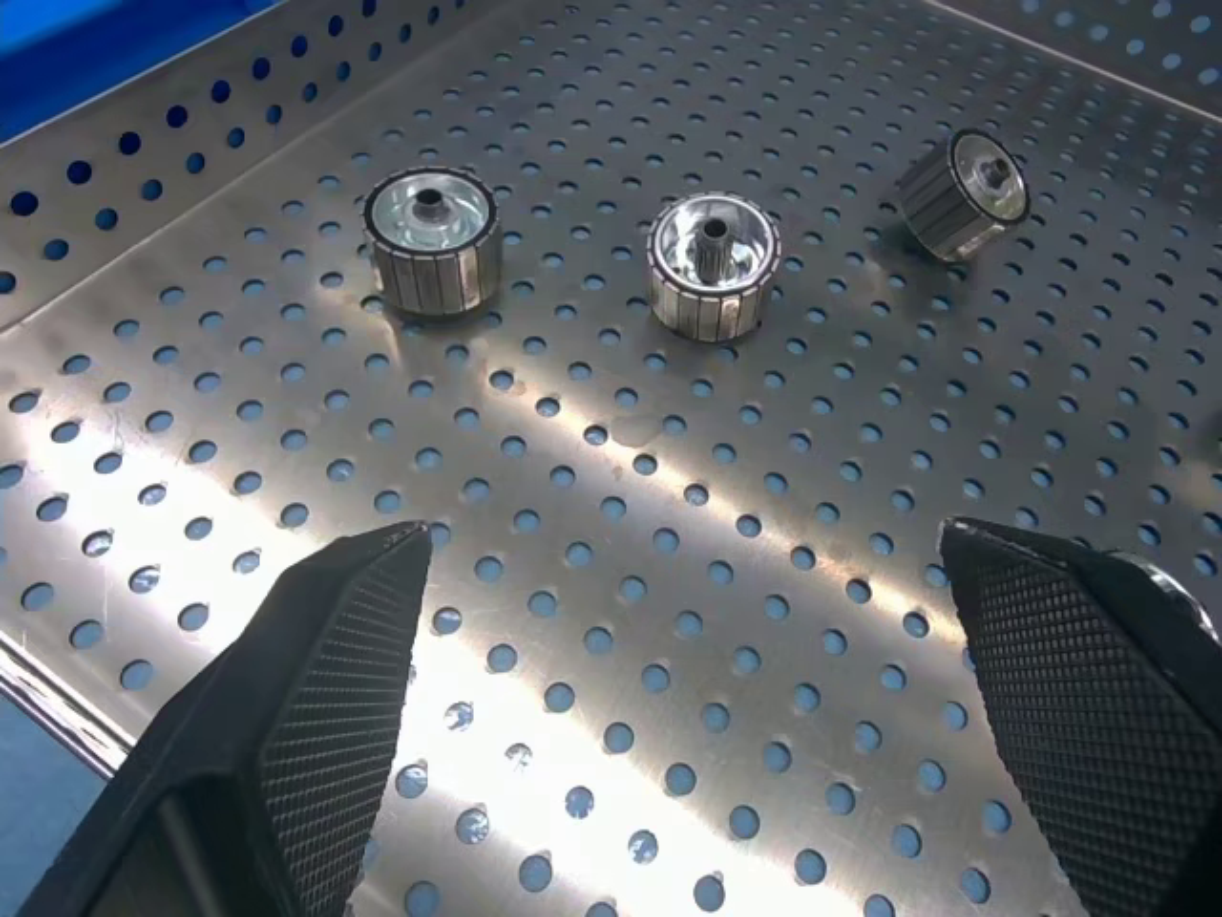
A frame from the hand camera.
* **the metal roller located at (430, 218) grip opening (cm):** 3.8
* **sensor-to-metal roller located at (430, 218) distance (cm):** 22.0
